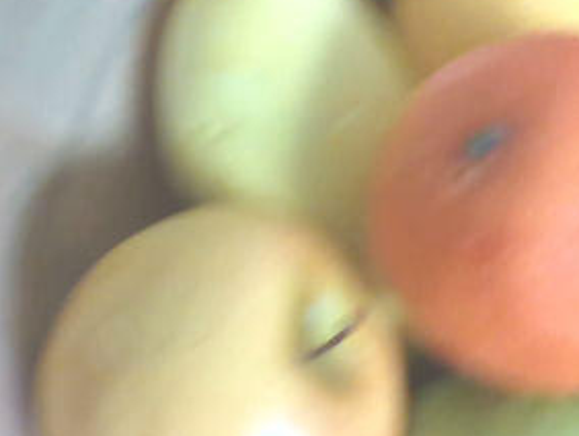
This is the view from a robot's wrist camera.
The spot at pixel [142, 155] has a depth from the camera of 34.8 centimeters.
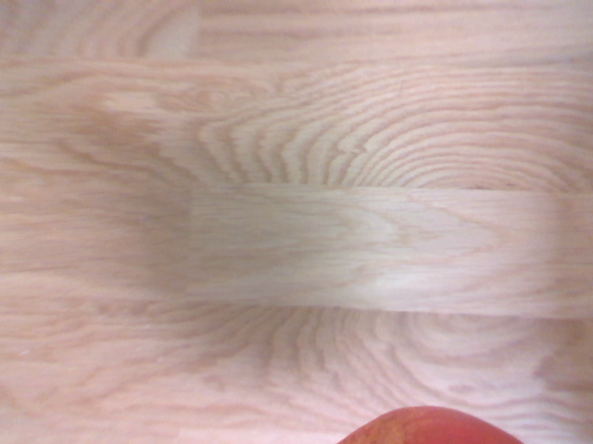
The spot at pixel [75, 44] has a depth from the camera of 24.0 centimeters.
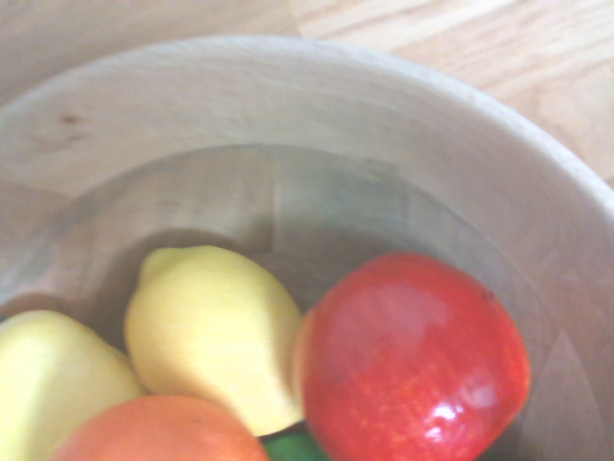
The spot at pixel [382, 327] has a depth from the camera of 19.2 centimeters.
